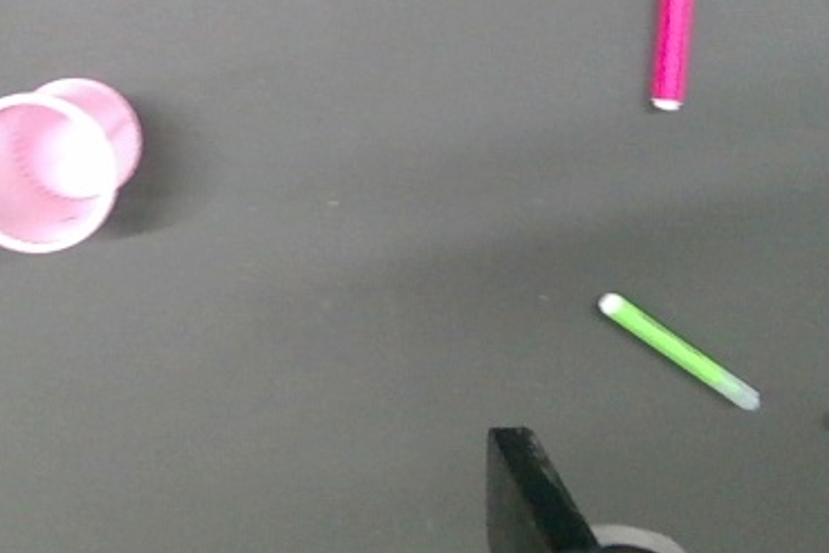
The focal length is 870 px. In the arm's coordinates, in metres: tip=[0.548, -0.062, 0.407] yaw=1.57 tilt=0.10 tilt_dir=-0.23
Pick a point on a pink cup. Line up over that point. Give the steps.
Pink cup: pixel (43, 160)
Where the gripper would land: (289, 139)
Offset right in the image ≈ -0.161 m
Offset up in the image ≈ -0.010 m
Image right, in the arm's axes = (cos(yaw), sin(yaw)) = (cos(1.57), sin(1.57)) = (0.001, 1.000)
Image up, in the arm's axes = (-sin(yaw), cos(yaw)) = (-1.000, 0.001)
Move = offset right × image right + offset up × image up = -0.161 × (0.001, 1.000) + (-0.010) × (-1.000, 0.001) = (0.010, -0.161) m
Goal = tip + move = (0.548, -0.062) + (0.010, -0.161) = (0.558, -0.223) m
Distance to move = √(0.010² + (-0.161)²) = 0.161 m
Lined up before the move (within 0.02 m)? 0.161 ≥ 0.02, so no
